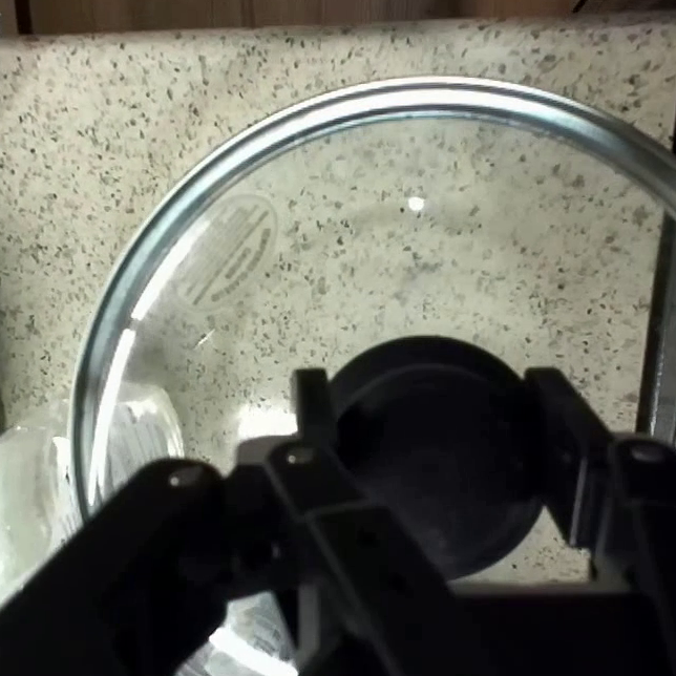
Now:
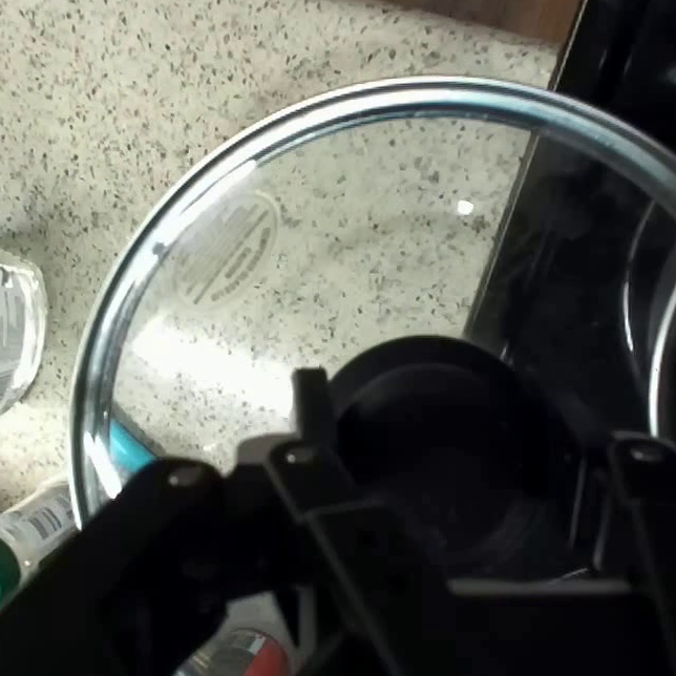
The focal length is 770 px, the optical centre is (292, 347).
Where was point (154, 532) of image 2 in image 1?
on the gripper
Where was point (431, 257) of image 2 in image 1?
[596, 263]
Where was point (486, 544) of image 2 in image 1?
moved
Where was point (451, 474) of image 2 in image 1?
moved
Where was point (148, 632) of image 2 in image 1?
on the gripper
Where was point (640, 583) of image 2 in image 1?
on the gripper
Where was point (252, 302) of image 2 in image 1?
hidden
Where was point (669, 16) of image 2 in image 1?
out of view
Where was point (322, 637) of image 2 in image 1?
on the gripper
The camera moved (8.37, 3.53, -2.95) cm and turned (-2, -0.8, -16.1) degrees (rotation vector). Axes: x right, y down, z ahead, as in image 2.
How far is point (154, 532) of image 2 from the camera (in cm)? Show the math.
Match in image 1: it moves with the camera, so can't triangulate
Estimated depth ≈ 10.6 cm
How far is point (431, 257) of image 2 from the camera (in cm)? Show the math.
Match in image 1: (596, 263)
Lens distortion: small
Without the rotation = (596, 263) rotated by (2, 0.8, 16.1) degrees = (624, 326)
Parallax in x = 624 − 431 = 193 px
Pixels from centre = 624 − 292 = 332 px
Depth = (focal length × move right − pixels from centre × move ahead) / parallax = (770 × 8.37 − 332 × (-2.95)) / 193 = (6444.9 − (-979.4)) / 193 = 7424.3 / 193 = 38.5 cm
